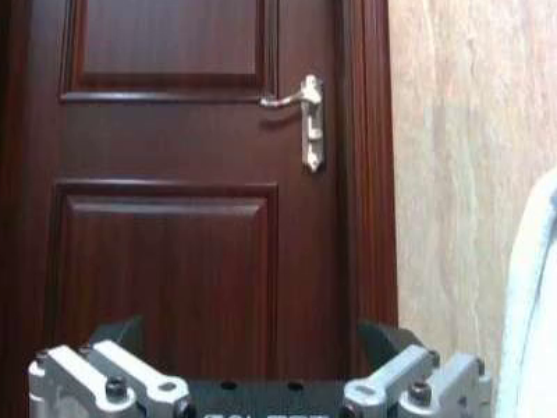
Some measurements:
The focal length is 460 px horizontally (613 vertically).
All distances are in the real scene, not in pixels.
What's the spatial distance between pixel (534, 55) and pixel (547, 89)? 0.052 m
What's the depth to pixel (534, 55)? 0.852 m
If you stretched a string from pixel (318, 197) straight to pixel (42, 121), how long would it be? 0.572 m
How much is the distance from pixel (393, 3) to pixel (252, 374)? 0.573 m
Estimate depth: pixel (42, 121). 0.883 m
